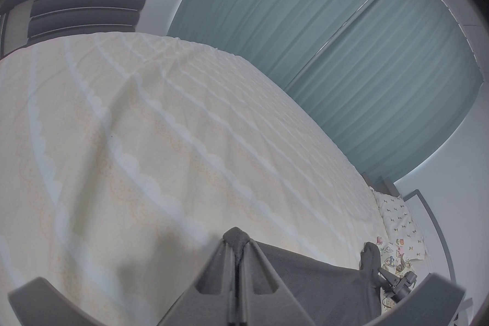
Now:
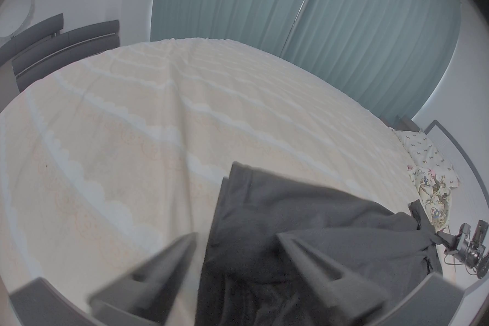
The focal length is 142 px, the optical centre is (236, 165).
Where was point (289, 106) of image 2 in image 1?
[262, 166]
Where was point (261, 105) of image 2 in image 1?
[221, 165]
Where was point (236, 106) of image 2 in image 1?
[181, 166]
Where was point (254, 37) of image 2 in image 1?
[267, 61]
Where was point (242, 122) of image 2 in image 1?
[174, 198]
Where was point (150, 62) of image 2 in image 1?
[125, 64]
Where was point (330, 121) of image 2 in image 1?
[309, 190]
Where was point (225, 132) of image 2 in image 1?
[139, 215]
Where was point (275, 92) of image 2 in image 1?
[255, 141]
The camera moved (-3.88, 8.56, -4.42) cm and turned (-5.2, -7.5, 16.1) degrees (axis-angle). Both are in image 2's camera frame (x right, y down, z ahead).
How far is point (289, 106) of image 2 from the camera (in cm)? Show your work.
Match in image 1: (262, 166)
Lens distortion: too large to triangulate
Depth ≈ 26.3 cm
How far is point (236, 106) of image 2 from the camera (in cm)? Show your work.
Match in image 1: (181, 166)
Lens distortion: small
With the camera's turn undone = (181, 166) rotated by (5.2, 7.5, -16.1) degrees = (202, 166)
Shift in y = 166 - 106 = 60 px
Pixels from centre = 166 - 165 = 1 px
Depth = (focal length · move down - pixels from centre · move ahead) / shift = (142 · 8.56 - 1 · (-4.42)) / 60 = (1215.52 - (-4.42)) / 60 = 1219.94 / 60 = 20.3 cm
